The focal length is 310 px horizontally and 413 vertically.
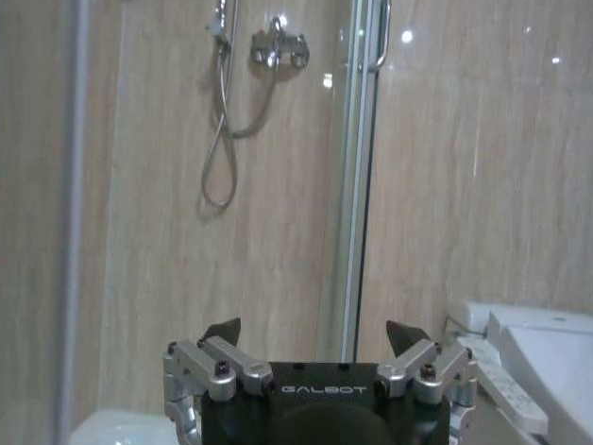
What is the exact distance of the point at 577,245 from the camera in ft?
3.612

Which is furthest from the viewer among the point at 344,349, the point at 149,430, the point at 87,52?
the point at 149,430

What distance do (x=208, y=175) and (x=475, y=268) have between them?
0.999 meters

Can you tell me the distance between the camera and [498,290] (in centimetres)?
109.5

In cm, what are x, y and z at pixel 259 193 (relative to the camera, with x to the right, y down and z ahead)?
(-12.9, -7.9, 109.4)

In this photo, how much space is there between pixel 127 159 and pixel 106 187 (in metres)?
0.103

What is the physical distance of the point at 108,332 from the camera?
3.508 ft

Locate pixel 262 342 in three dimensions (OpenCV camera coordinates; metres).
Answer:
(-0.116, 0.319, 1.081)

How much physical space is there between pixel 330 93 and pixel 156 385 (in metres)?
0.993

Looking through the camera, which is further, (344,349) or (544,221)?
(544,221)

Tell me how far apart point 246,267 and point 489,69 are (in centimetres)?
104.3

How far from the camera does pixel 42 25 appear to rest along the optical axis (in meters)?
0.783

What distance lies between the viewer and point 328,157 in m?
1.097

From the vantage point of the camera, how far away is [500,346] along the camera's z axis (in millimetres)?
813

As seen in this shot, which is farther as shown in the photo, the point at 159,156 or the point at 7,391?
the point at 159,156

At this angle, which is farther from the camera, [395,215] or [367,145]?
[395,215]

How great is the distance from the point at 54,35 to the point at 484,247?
56.38 inches

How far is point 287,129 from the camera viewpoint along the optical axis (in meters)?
1.101

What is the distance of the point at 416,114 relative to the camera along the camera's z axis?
1112mm

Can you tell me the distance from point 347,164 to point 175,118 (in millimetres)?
691

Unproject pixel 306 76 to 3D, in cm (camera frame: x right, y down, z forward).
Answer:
(3.9, -39.8, 110.7)

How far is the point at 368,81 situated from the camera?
0.696 meters

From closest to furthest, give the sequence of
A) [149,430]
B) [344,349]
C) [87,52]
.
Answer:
[344,349], [87,52], [149,430]
